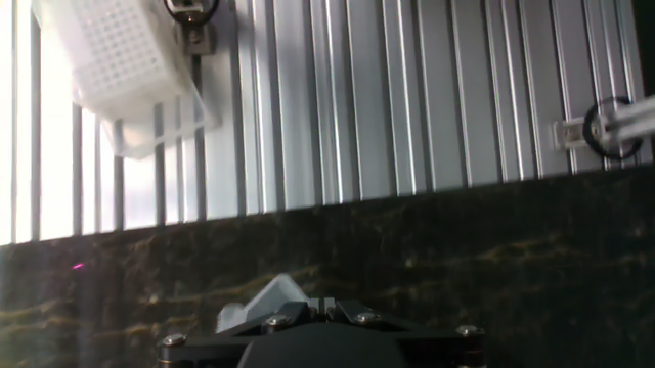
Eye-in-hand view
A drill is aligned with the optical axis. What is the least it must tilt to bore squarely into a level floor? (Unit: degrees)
7
